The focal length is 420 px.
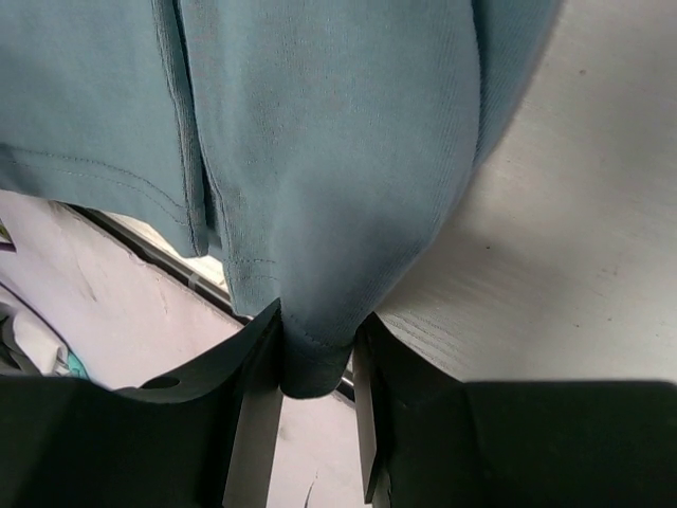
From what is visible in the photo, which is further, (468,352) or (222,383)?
(468,352)

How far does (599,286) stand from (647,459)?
0.078 m

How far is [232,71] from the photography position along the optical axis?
110mm

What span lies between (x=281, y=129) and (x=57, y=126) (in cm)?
11.9

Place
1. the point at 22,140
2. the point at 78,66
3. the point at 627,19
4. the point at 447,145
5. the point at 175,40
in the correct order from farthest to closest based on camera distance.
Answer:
the point at 22,140 → the point at 78,66 → the point at 175,40 → the point at 447,145 → the point at 627,19

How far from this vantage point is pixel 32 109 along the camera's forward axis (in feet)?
0.563

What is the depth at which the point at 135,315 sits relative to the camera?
25.8 cm

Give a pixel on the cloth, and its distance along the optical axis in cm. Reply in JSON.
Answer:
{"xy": [317, 127], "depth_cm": 10.7}

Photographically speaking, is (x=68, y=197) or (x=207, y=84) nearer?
(x=207, y=84)

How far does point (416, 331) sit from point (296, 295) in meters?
0.042

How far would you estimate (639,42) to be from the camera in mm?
70

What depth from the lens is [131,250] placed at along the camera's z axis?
209mm

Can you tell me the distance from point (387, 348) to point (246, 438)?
36 mm

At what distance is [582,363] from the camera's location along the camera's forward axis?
0.111 m

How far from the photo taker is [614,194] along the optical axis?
0.278 feet

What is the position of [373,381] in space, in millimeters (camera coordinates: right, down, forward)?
(7, 23, 78)

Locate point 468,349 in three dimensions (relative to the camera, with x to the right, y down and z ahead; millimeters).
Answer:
(41, 28, 130)

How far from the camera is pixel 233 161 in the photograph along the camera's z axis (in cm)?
12.9
